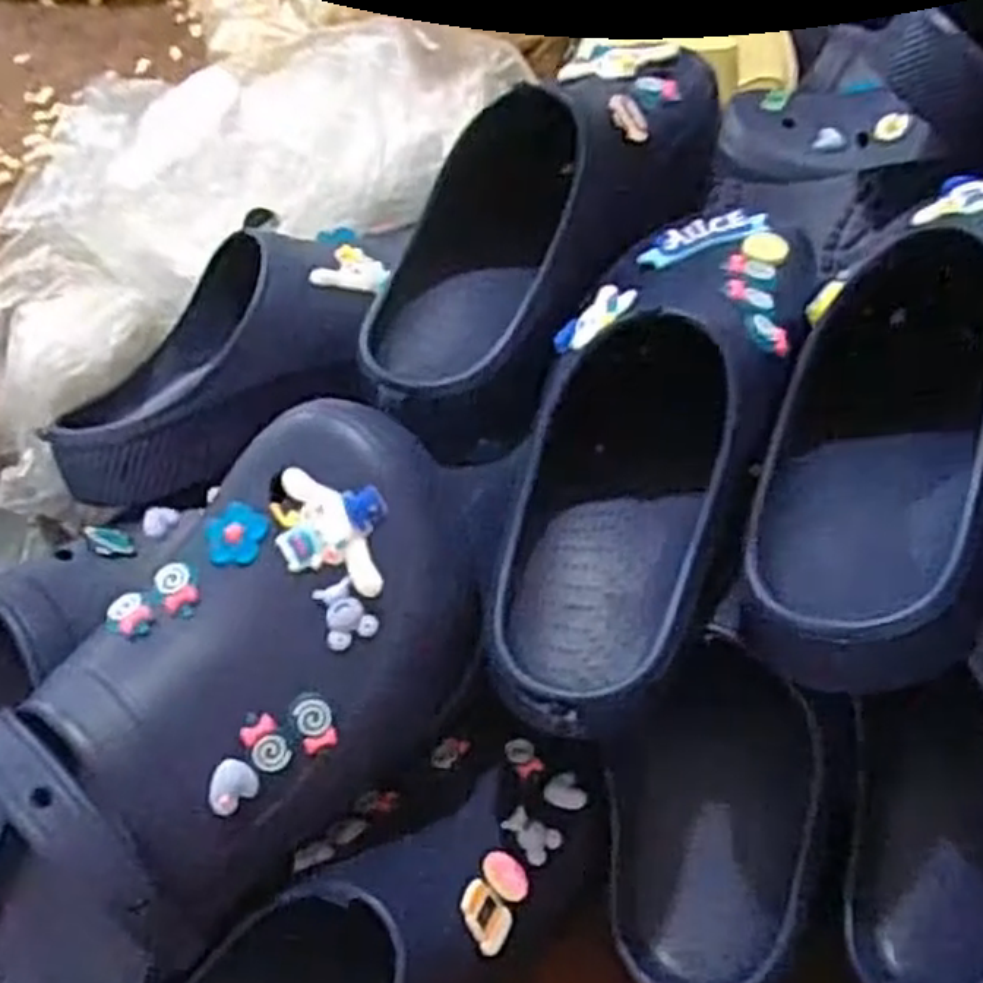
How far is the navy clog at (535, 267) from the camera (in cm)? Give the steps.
Opposite edges: (687, 52), (401, 424)
Real span ≈ 23.6 cm
Apparent span = sqrt((687 - 401)^2 + (424 - 52)^2) = 469 px
Focal length ≈ 1050 px
Distance from the camera = focal length * real span / apparent span = 1050 * 23.6 / 469 = 52.8 cm
